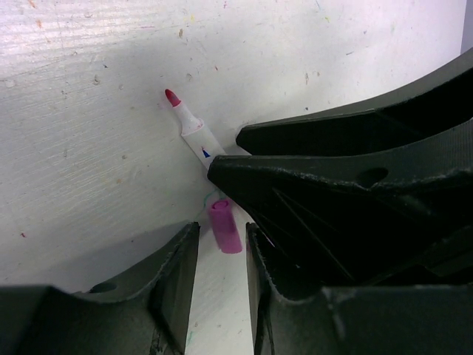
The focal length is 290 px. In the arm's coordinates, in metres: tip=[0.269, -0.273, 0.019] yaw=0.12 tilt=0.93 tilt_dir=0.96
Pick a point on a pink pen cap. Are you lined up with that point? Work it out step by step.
Pink pen cap: pixel (223, 225)
Going straight down, the gripper lands at: (213, 222)
Offset right in the picture ≈ 0.006 m
Offset up in the picture ≈ -0.003 m
Picture right, in the arm's axes = (cos(yaw), sin(yaw)) = (cos(0.12), sin(0.12)) = (0.993, 0.120)
Picture up, in the arm's axes = (-sin(yaw), cos(yaw)) = (-0.120, 0.993)
Move = offset right × picture right + offset up × picture up = 0.006 × (0.993, 0.120) + (-0.003) × (-0.120, 0.993) = (0.006, -0.002) m
Goal = tip + move = (0.269, -0.273) + (0.006, -0.002) = (0.275, -0.275) m
Length of the move = √(0.006² + (-0.002)²) = 0.006 m
Lined up (within 0.02 m)? 0.006 < 0.02, so yes
